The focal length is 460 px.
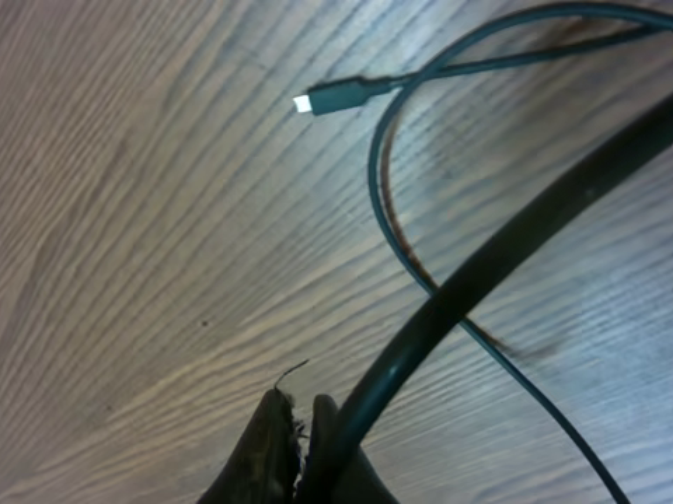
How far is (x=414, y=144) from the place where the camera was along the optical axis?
20.1 cm

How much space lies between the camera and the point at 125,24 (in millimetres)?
210

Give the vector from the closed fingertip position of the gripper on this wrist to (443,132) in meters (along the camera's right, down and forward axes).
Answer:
(0.051, -0.085, 0.101)

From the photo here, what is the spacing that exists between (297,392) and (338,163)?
147 mm

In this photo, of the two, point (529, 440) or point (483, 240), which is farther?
point (529, 440)

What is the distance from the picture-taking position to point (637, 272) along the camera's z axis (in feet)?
0.66

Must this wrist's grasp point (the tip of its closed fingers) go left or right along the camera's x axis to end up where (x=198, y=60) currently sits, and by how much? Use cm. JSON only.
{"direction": "left", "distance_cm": 5.9}

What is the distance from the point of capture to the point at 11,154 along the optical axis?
0.26m

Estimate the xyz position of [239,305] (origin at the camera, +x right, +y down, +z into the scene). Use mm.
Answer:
(-57, 31, 263)

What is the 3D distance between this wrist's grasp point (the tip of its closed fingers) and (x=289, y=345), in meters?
0.17

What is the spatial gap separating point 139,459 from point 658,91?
0.40 m

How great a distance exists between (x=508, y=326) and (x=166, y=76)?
20.6cm

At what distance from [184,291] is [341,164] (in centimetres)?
12.8

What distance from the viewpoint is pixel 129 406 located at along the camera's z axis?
1.083 feet

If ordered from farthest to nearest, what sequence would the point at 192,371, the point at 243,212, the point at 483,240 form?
the point at 192,371, the point at 243,212, the point at 483,240

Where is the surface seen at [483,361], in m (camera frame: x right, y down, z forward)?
(0.075, 0.056, 0.238)

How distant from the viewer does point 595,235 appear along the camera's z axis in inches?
7.81

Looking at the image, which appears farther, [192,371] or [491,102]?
[192,371]

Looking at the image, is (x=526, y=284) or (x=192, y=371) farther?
(x=192, y=371)

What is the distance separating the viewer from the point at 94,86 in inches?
8.96

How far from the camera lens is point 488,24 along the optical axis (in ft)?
0.57

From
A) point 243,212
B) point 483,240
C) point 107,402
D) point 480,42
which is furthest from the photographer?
point 107,402

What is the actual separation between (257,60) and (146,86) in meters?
0.06

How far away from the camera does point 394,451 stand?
27.9 centimetres

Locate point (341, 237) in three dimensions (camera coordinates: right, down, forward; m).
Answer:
(0.002, -0.007, 0.228)

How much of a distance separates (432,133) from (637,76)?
2.94 inches

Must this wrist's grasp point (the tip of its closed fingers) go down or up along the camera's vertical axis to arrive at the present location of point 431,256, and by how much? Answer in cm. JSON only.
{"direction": "up", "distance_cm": 3.2}
